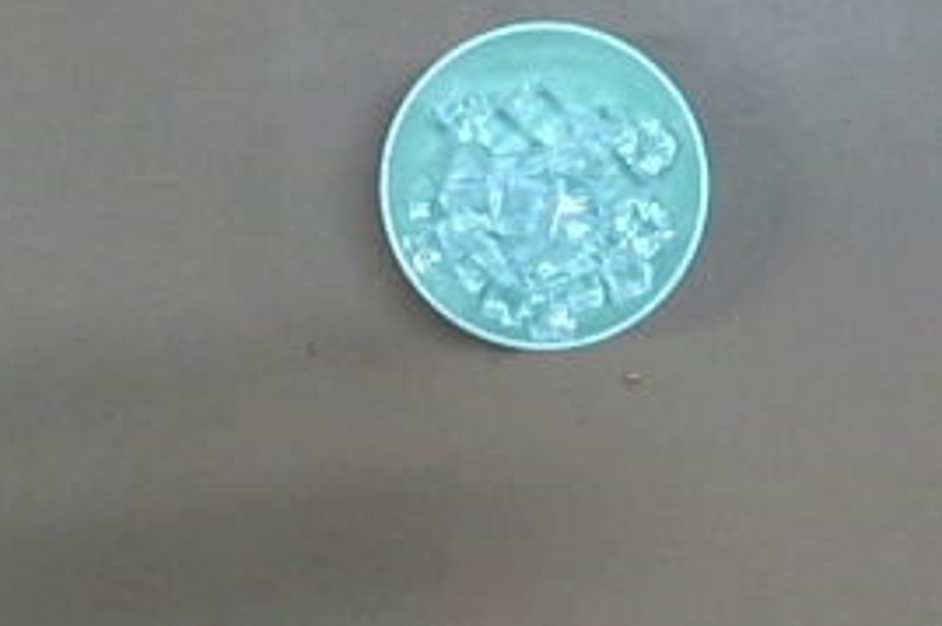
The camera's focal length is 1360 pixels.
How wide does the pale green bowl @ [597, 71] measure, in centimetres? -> Around 13.6 centimetres across.
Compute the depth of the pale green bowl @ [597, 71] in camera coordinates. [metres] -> The camera is 0.574 metres from the pale green bowl @ [597, 71].
